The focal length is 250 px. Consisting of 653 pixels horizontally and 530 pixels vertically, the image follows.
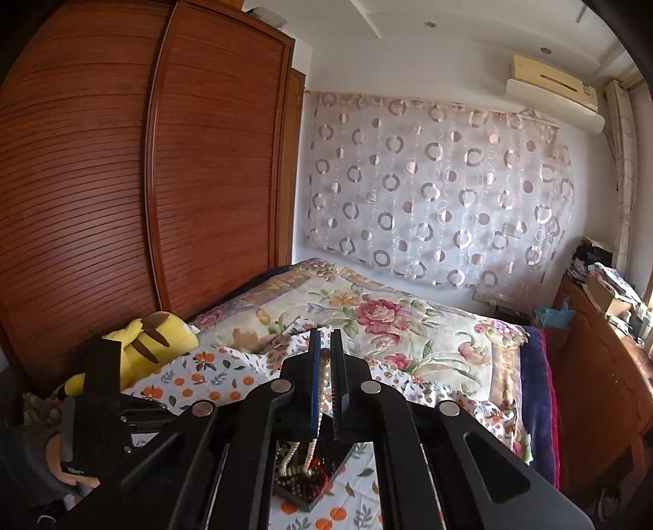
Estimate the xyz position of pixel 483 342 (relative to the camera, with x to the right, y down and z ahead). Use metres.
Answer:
(0.725, 0.309, 0.961)

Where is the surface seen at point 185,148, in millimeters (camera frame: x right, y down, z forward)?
(-526, -477, 756)

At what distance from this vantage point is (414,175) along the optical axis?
69.39 inches

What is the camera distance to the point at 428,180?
1724 mm

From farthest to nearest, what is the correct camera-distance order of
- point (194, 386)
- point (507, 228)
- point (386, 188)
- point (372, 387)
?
1. point (386, 188)
2. point (507, 228)
3. point (194, 386)
4. point (372, 387)

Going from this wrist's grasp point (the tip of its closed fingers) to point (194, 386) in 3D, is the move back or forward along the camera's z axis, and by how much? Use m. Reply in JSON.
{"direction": "forward", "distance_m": 0.254}

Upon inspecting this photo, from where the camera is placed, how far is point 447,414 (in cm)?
6.3

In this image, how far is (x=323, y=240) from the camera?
2.345m

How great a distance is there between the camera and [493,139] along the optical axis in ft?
4.422

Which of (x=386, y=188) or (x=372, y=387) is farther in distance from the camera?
(x=386, y=188)

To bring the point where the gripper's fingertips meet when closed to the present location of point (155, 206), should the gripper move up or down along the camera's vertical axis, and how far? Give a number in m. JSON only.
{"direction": "up", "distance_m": 0.280}

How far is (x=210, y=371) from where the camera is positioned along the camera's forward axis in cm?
42.5

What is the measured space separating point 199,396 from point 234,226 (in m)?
0.901

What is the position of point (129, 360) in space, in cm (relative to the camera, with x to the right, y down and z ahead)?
(-50.0, 21.9, 47.2)

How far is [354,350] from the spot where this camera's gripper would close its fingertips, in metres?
0.842

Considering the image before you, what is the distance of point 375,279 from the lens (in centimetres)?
220.5

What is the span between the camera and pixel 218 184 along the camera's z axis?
3.149ft

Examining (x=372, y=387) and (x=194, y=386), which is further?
(x=194, y=386)

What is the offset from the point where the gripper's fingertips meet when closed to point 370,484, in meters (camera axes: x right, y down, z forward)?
(0.060, 0.250, 0.122)

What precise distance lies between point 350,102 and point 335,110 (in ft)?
0.524

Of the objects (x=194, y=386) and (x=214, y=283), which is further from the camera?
(x=214, y=283)

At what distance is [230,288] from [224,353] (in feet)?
2.552

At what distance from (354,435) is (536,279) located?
2153mm

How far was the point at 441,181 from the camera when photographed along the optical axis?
66.03 inches

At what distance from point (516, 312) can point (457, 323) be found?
1.025 m

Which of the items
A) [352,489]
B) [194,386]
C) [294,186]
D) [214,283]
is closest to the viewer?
[352,489]

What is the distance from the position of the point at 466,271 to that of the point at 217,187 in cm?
183.2
